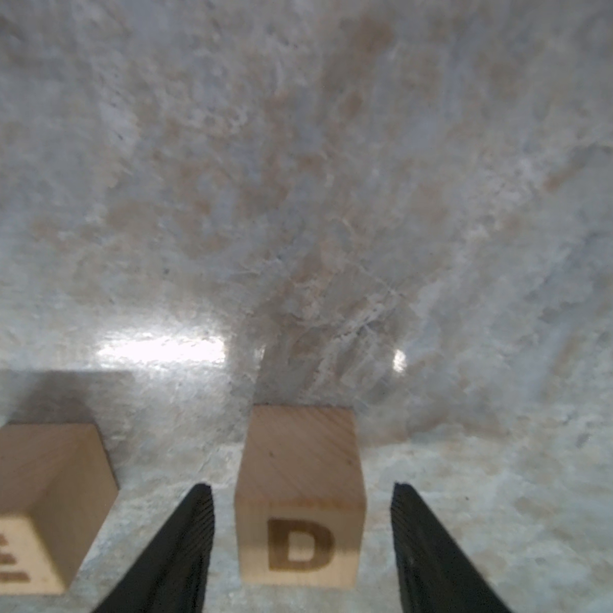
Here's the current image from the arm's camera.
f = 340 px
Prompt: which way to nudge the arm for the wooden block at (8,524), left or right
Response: Left

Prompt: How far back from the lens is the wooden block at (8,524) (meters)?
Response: Around 0.082 metres

